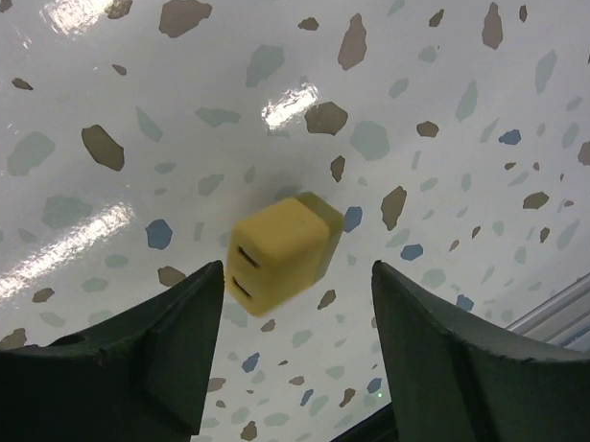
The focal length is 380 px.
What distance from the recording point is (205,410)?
24.0 cm

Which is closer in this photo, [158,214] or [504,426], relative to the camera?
[504,426]

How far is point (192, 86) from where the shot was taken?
157mm

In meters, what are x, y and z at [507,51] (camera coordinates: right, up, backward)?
(0.109, 0.087, -0.191)

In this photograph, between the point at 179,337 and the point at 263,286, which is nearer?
the point at 179,337

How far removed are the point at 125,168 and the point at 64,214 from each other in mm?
33

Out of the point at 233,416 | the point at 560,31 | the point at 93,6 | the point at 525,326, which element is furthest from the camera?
the point at 525,326

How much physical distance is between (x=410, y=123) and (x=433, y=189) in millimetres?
44

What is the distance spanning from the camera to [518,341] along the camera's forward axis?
2.84 inches

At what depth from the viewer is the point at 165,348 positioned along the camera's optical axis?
3.45 inches

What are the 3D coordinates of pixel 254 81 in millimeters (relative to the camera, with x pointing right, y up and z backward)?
(-17, 60, -163)

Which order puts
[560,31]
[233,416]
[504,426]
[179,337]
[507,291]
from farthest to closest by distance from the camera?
[507,291], [233,416], [560,31], [179,337], [504,426]

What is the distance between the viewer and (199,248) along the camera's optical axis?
0.190m

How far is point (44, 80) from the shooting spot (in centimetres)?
14.2

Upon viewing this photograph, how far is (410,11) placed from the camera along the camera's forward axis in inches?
6.65

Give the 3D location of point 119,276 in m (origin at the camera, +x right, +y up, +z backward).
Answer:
(-0.086, -0.027, -0.184)

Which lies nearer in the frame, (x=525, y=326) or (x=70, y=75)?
(x=70, y=75)

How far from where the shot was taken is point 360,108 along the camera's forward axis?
0.182 metres

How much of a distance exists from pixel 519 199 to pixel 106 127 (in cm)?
23.9

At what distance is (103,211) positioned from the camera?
16.8 cm

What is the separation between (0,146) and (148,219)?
0.201 ft

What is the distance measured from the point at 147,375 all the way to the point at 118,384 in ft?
0.040

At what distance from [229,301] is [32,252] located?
0.096m
